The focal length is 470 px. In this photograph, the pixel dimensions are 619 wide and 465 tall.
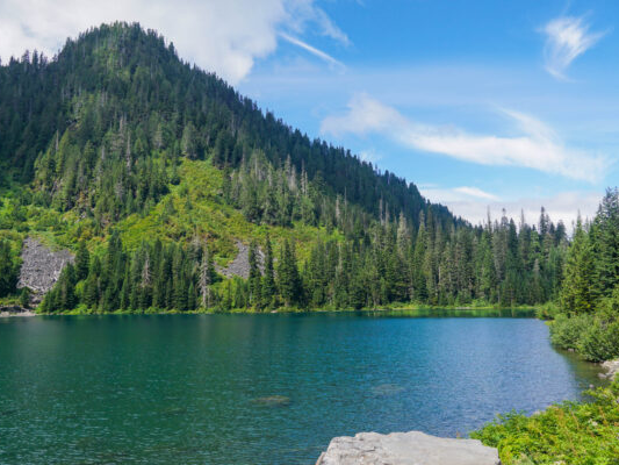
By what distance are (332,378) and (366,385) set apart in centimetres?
502

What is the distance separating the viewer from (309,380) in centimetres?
5108

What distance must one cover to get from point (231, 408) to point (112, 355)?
125 ft

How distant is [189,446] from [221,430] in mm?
3632

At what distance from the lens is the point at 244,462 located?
28.4 metres

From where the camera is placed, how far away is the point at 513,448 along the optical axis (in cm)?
1908

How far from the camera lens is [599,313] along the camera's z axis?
64248 mm

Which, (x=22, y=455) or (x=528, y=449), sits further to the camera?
(x=22, y=455)

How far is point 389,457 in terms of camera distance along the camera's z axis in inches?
702

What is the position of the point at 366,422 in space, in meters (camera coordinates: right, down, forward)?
(4.31, 14.41, 35.62)

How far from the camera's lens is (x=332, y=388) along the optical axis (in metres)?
47.1

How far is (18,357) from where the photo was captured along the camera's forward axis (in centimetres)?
6750

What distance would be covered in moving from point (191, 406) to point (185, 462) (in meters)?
13.0

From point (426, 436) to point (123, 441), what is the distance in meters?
22.1

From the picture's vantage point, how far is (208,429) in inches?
1360

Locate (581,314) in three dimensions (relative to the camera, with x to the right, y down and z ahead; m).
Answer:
(45.67, 13.81, 78.77)

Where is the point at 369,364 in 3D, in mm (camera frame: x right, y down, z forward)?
(7799, 17057, 60692)

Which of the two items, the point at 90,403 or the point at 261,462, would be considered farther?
the point at 90,403

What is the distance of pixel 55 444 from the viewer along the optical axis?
3172 cm

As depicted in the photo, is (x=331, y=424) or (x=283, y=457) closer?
(x=283, y=457)

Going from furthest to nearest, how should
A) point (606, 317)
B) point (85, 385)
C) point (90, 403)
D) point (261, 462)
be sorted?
point (606, 317) > point (85, 385) > point (90, 403) > point (261, 462)

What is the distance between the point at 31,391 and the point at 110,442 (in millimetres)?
20557

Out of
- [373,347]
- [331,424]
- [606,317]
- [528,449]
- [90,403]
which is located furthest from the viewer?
[373,347]
